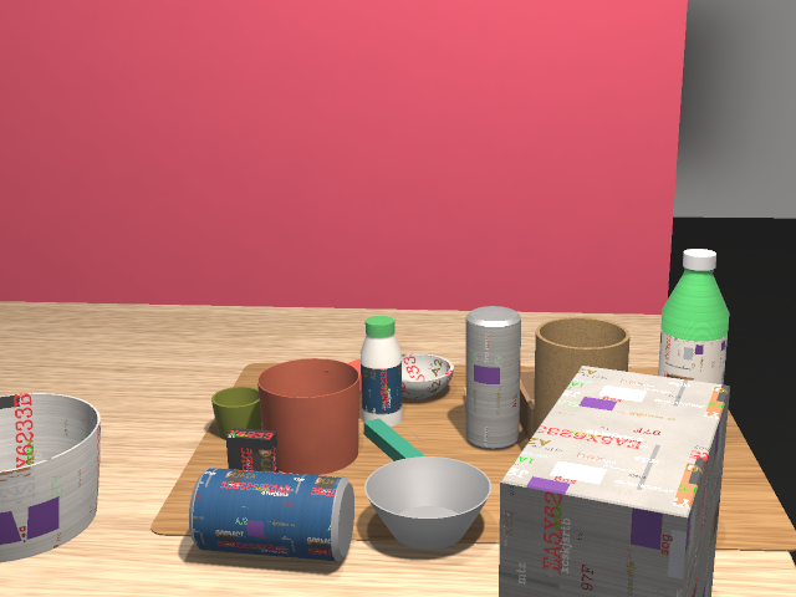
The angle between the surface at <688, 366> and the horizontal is 90°.
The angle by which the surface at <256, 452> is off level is 90°.
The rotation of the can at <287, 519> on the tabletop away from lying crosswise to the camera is 10°.
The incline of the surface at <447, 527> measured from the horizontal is 62°.
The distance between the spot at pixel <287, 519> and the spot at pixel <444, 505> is 16cm.
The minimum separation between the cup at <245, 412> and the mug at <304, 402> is 2cm.
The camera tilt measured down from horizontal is 18°.
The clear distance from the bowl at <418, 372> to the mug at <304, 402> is 6cm.
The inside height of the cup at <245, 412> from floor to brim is 4cm.
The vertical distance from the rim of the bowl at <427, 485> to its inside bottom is 4cm.
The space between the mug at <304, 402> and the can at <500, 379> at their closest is 10cm.
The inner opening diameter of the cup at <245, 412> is 5cm.
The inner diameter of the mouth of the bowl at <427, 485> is 10cm.
